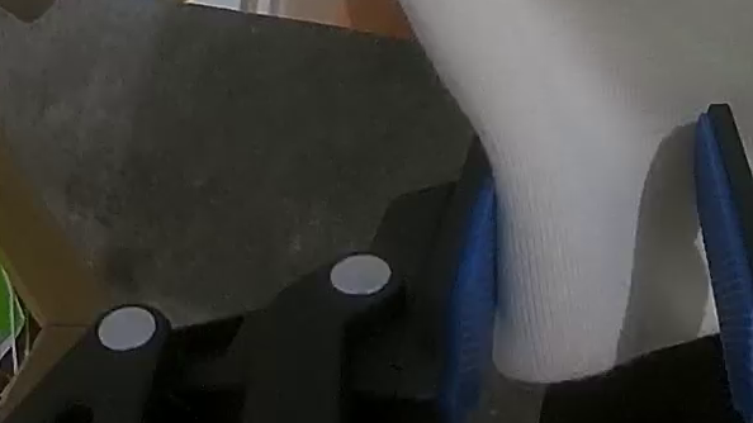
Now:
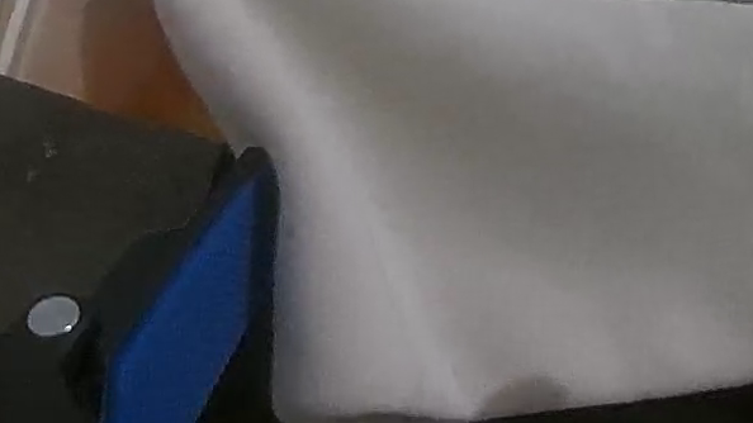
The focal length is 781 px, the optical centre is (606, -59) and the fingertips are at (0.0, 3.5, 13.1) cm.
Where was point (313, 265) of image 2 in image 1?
[545, 213]
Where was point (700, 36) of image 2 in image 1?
out of view
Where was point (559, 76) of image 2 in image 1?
out of view
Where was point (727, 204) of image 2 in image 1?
out of view
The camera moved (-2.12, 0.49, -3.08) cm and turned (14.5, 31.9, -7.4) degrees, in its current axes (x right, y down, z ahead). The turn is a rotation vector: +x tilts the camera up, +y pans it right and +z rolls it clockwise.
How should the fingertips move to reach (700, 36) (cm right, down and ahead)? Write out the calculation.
Match in image 1: out of view, so can't triangulate
Depth by eye ≈ 16.4 cm
Right of the camera = (x − centre x) × depth / focal length = (700 − 606) × 16.4 / 781 = 2.0 cm
Down from the camera = (y − centre y) × depth / focal length = (36 − (-59)) × 16.4 / 781 = 2.0 cm
From the fingertips = (right, down, depth) − fingertips = (2.0, 2.0, 16.4) − (0.0, 3.5, 13.1) = (2.0, -1.5, 3.3) cm
Would closing now pinch that exact spot? no
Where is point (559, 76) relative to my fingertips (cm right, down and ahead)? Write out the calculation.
Match in image 1: out of view, so can't triangulate
Depth by eye ≈ 14.7 cm
Right of the camera = (x − centre x) × depth / focal length = (559 − 606) × 14.7 / 781 = -0.9 cm
Down from the camera = (y − centre y) × depth / focal length = (76 − (-59)) × 14.7 / 781 = 2.5 cm
From the fingertips = (right, down, depth) − fingertips = (-0.9, 2.5, 14.7) − (0.0, 3.5, 13.1) = (-0.9, -1.0, 1.6) cm
Would closing now pinch that exact spot? no
